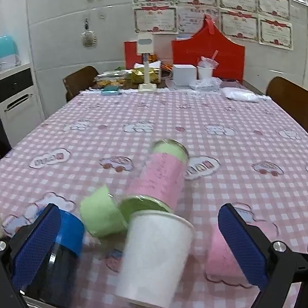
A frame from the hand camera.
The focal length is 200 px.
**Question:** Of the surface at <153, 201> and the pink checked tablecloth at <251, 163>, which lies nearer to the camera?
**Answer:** The surface at <153, 201> sits closer.

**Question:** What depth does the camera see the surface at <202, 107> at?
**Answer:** Close to 61.1 cm.

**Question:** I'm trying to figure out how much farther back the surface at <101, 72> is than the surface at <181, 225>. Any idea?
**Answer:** My estimate is 105.3 cm.

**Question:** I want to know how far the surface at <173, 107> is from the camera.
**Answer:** Roughly 61.2 cm.

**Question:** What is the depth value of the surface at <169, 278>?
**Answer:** Approximately 14.9 cm.

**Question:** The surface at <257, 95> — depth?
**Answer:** 67.5 cm, roughly.

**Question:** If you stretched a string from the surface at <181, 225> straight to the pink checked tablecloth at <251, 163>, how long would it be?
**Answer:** Looks like 25.4 cm.

